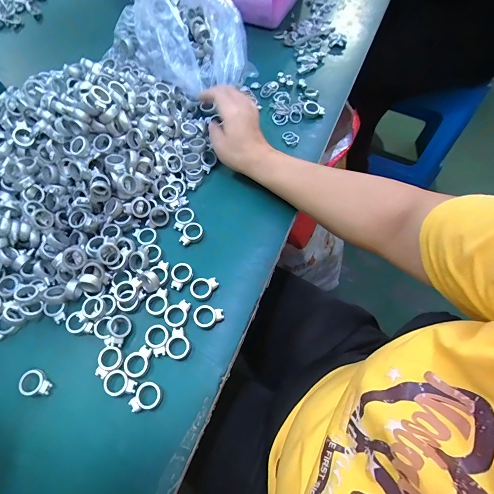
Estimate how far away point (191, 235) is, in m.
0.388
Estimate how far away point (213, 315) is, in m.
0.340
